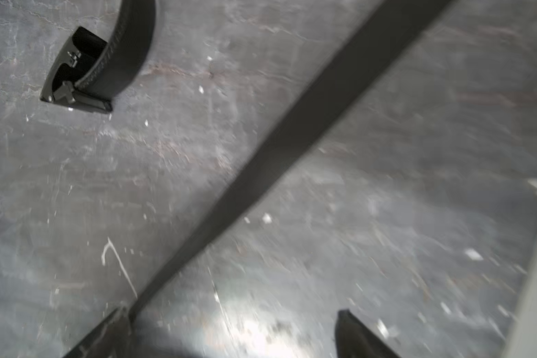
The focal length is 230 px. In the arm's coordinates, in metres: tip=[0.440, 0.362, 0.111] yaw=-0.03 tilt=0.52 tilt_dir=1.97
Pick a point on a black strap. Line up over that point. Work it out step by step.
Black strap: pixel (417, 0)
Spot straight below the gripper: (266, 256)
Error right in the picture ≈ 0.103 m
Error up in the picture ≈ 0.170 m
Picture right, in the arm's axes = (cos(yaw), sin(yaw)) = (cos(-0.03), sin(-0.03)) = (1.000, -0.030)
Picture up, in the arm's axes = (-sin(yaw), cos(yaw)) = (0.030, 1.000)
Move = error right · picture right + error up · picture up = 0.103 · (1.000, -0.030) + 0.170 · (0.030, 1.000) = (0.108, 0.167) m
Goal = tip + move = (0.440, 0.362) + (0.108, 0.167) = (0.548, 0.529) m
Distance to move = √(0.108² + 0.167²) = 0.199 m
Lined up before the move (within 0.02 m)? 0.199 ≥ 0.02, so no
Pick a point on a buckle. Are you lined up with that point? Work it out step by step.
Buckle: pixel (80, 52)
Spot straight below the gripper: (266, 256)
Error right in the picture ≈ -0.136 m
Error up in the picture ≈ 0.147 m
Picture right, in the arm's axes = (cos(yaw), sin(yaw)) = (cos(-0.03), sin(-0.03)) = (1.000, -0.030)
Picture up, in the arm's axes = (-sin(yaw), cos(yaw)) = (0.030, 1.000)
Move = error right · picture right + error up · picture up = -0.136 · (1.000, -0.030) + 0.147 · (0.030, 1.000) = (-0.132, 0.151) m
Goal = tip + move = (0.440, 0.362) + (-0.132, 0.151) = (0.308, 0.513) m
Distance to move = √((-0.132)² + 0.151²) = 0.201 m
Lined up (within 0.02 m)? 0.201 ≥ 0.02, so no
